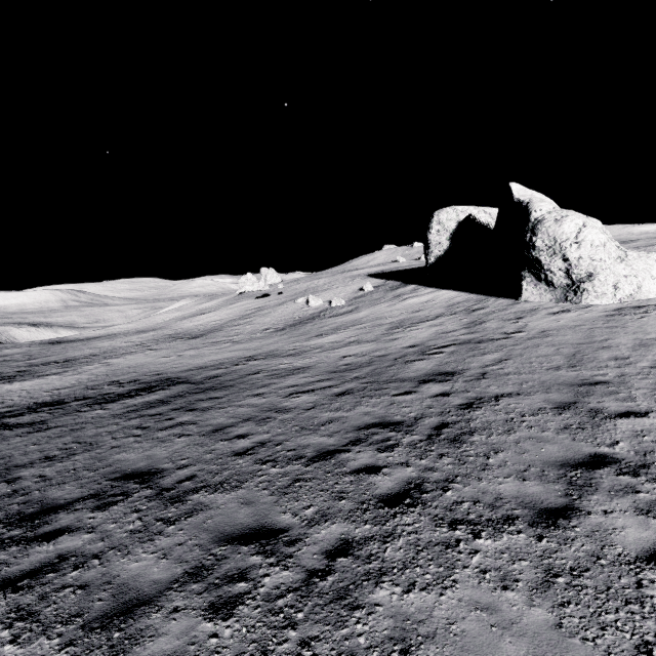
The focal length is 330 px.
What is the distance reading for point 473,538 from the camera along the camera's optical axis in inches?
175

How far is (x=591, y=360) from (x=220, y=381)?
14882mm

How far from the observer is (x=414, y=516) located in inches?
197

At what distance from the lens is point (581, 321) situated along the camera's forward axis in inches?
571

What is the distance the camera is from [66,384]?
2316 centimetres

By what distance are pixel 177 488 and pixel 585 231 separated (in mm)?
20662

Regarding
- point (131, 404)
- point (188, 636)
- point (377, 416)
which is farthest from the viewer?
point (131, 404)

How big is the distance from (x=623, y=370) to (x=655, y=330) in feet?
15.4

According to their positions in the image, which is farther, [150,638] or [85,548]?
[85,548]

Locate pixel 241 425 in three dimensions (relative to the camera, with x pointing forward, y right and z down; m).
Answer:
(9.81, -2.59, 2.93)

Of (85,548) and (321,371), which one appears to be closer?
(85,548)

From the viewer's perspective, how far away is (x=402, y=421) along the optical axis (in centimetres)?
828

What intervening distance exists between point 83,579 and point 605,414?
393 inches

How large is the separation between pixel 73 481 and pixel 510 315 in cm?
1921

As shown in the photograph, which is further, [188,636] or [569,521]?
[569,521]

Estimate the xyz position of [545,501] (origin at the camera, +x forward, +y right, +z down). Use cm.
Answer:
(494, 328, 262)

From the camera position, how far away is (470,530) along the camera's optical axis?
4.59m

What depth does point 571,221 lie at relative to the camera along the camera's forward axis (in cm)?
1717

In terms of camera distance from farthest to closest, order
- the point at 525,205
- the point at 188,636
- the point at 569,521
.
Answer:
the point at 525,205, the point at 569,521, the point at 188,636

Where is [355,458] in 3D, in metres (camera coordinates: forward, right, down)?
(6.89, 0.57, 2.75)

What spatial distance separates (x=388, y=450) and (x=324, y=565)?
10.0 feet

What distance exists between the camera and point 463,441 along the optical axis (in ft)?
22.8

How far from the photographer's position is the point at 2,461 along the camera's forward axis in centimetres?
991
